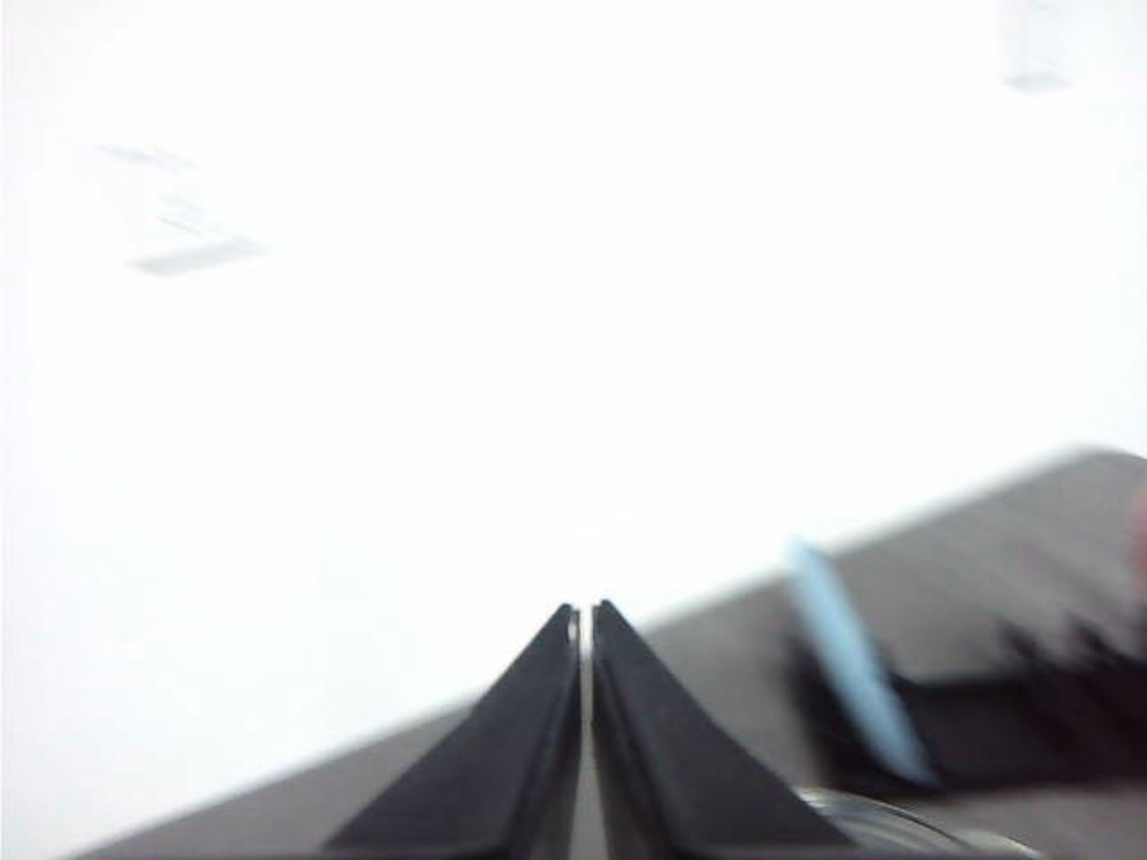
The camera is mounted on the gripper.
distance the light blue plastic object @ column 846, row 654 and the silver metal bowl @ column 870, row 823 12.3 cm
